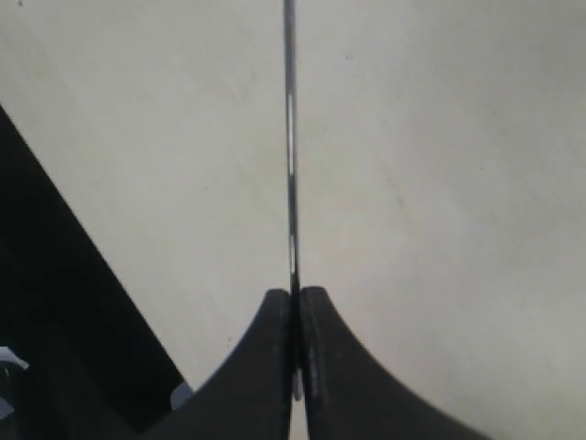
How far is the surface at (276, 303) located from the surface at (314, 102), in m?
0.12
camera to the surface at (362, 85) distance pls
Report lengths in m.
0.19
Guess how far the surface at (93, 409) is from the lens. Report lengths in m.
0.31
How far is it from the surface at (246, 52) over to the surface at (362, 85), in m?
0.06
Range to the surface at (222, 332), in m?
0.23
